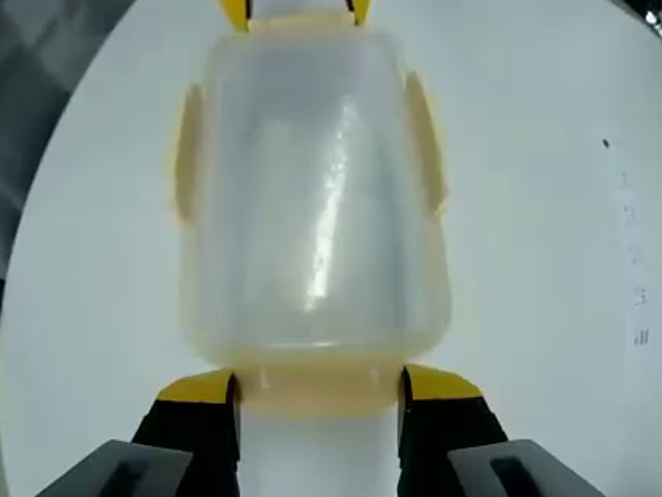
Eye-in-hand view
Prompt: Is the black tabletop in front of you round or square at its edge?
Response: The tabletop is white rather than black, and its edge is curved.

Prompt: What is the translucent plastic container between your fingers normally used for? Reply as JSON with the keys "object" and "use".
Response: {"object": "translucent plastic container", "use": "storing food or other small items"}

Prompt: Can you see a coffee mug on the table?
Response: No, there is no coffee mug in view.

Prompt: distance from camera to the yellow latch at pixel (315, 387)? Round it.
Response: 12cm

